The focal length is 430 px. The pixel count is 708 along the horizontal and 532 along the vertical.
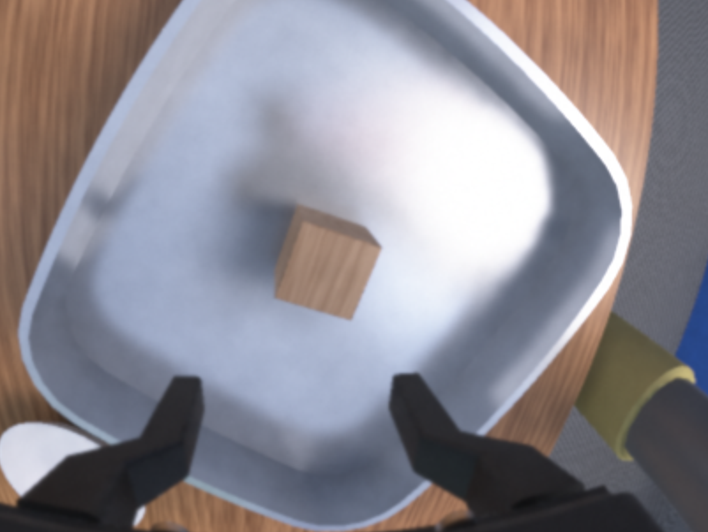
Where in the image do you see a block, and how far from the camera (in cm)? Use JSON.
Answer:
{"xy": [325, 262], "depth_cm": 16.4}

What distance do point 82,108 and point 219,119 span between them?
0.216ft

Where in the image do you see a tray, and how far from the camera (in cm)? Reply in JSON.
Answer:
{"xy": [352, 135], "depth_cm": 18.1}

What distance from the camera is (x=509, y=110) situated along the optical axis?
0.621 ft

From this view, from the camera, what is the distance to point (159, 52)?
0.120 meters

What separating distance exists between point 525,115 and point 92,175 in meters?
0.185

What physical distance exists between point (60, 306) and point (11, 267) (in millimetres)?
38

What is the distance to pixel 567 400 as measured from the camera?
26.6 cm

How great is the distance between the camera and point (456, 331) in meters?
0.224

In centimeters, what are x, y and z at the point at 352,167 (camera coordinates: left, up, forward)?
(0.0, 4.3, 18.6)

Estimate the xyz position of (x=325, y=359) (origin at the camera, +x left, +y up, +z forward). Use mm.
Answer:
(14, -48, 216)

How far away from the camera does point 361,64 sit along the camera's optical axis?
17.1cm

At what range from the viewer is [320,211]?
189mm

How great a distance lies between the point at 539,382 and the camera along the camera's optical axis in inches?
9.99

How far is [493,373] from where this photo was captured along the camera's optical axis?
21.3 cm
